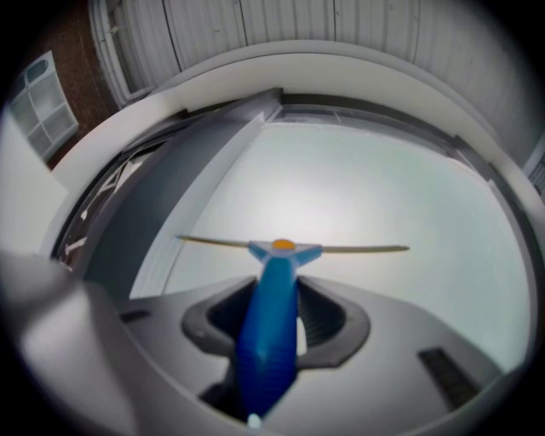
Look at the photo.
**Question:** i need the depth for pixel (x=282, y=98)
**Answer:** 71.3 cm.

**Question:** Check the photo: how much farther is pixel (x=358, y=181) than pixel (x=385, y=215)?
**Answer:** 5.2 cm.

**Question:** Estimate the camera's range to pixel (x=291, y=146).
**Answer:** 33.9 cm.

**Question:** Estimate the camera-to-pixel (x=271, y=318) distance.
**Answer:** 7.2 cm.

